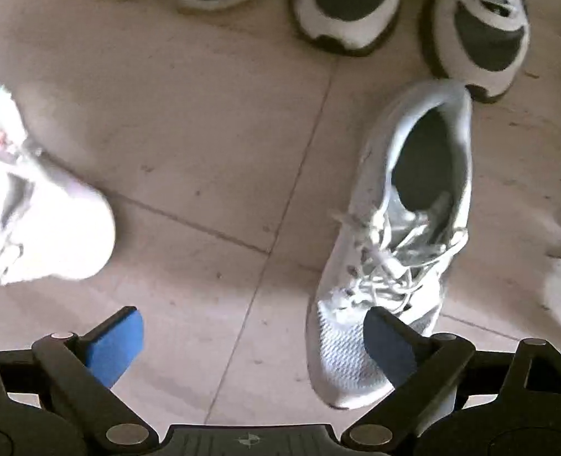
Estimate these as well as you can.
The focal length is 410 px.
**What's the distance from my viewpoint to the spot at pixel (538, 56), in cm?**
31.2 cm

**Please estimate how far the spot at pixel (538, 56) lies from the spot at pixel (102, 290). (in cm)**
46.2 cm

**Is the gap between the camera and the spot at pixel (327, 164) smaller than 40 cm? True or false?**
True

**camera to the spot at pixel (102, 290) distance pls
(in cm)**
32.3 cm

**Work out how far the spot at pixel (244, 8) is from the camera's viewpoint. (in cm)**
31.2 cm

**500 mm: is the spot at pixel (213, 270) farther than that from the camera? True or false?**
False

